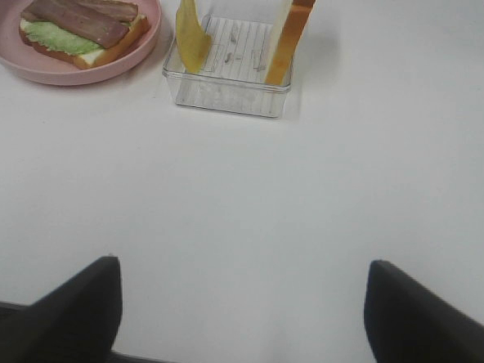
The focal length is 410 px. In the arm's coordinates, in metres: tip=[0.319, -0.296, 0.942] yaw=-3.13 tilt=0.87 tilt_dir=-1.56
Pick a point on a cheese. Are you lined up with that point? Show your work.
Cheese: pixel (193, 41)
Going straight down, the gripper lands at: (240, 361)
Error right in the image ≈ -0.055 m
Error up in the image ≈ 0.341 m
Image right, in the arm's axes = (cos(yaw), sin(yaw)) = (cos(-3.13), sin(-3.13)) = (-1.000, -0.012)
Image up, in the arm's axes = (-sin(yaw), cos(yaw)) = (0.012, -1.000)
Move = error right × image right + error up × image up = -0.055 × (-1.000, -0.012) + 0.341 × (0.012, -1.000) = (0.059, -0.340) m
New position = tip + move = (0.319, -0.296) + (0.059, -0.340) = (0.378, -0.636) m
Distance to move = √(0.059² + (-0.340)²) = 0.345 m
Lined up (within 0.02 m)? 0.345 ≥ 0.02, so no
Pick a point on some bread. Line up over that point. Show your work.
Bread: pixel (102, 56)
Going straight down, the gripper lands at: (240, 361)
Error right in the image ≈ -0.153 m
Error up in the image ≈ 0.313 m
Image right, in the arm's axes = (cos(yaw), sin(yaw)) = (cos(-3.13), sin(-3.13)) = (-1.000, -0.012)
Image up, in the arm's axes = (-sin(yaw), cos(yaw)) = (0.012, -1.000)
Move = error right × image right + error up × image up = -0.153 × (-1.000, -0.012) + 0.313 × (0.012, -1.000) = (0.157, -0.311) m
New position = tip + move = (0.319, -0.296) + (0.157, -0.311) = (0.476, -0.607) m
Distance to move = √(0.157² + (-0.311)²) = 0.348 m
Lined up to begin with (within 0.02 m)? 0.348 ≥ 0.02, so no
